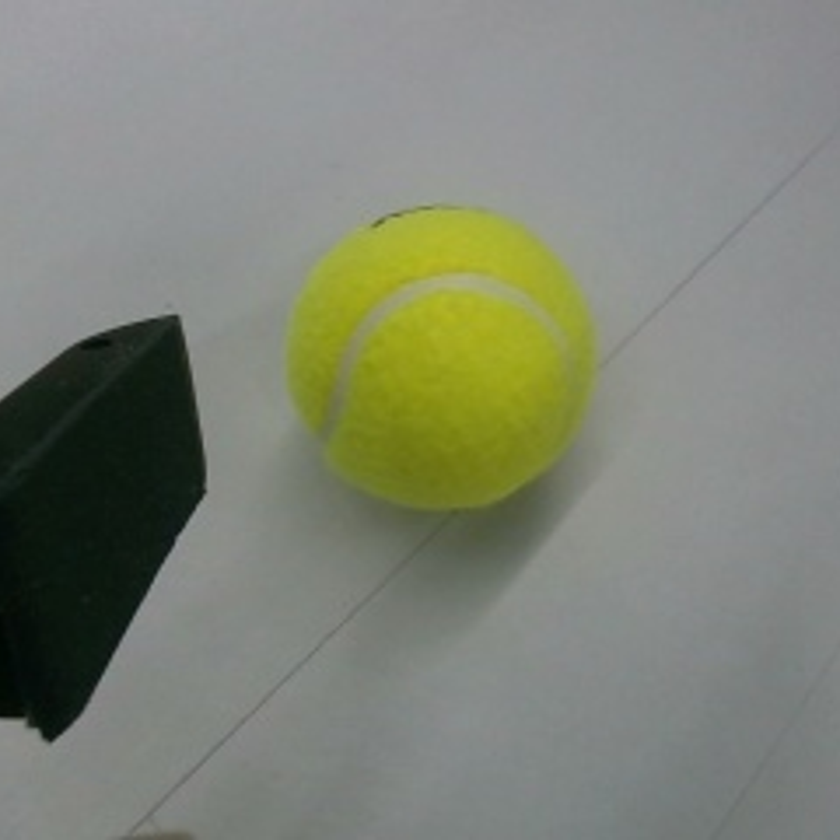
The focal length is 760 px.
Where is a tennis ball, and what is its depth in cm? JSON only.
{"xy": [439, 327], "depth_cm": 13.7}
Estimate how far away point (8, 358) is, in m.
0.19
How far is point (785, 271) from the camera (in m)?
0.23
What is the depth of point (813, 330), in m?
0.22
